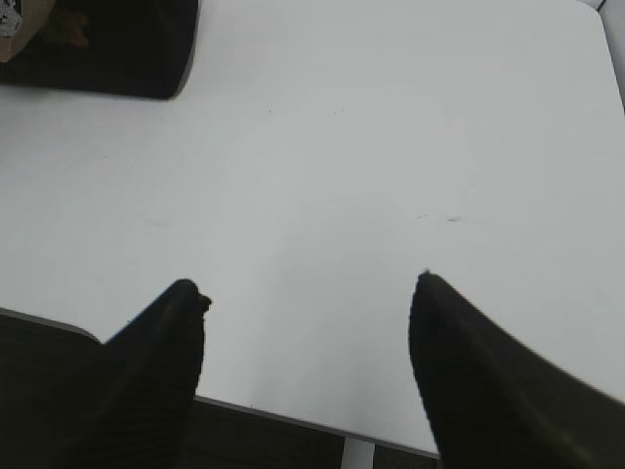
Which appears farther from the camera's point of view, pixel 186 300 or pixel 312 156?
pixel 312 156

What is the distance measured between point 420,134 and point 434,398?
0.362 meters

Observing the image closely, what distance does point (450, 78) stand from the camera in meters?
0.483

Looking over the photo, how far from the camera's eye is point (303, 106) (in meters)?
0.443

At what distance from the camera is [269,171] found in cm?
40.2

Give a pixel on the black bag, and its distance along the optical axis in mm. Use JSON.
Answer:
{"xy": [108, 50], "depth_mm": 403}

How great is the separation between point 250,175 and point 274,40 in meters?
0.167

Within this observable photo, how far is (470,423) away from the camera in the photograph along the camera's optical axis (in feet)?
0.280

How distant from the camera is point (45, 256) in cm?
34.4

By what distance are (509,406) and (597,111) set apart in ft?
1.642

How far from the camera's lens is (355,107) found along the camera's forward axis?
449mm

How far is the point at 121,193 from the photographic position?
376 millimetres

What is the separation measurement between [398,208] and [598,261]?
0.166m

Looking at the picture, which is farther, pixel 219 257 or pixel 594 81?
pixel 594 81

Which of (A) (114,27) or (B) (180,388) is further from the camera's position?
(A) (114,27)

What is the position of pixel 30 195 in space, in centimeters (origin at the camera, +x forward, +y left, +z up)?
(36.7, 21.5, 1.6)

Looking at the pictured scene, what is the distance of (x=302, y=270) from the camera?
1.179ft

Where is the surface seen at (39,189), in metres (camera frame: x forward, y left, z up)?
(0.370, 0.211, 0.021)
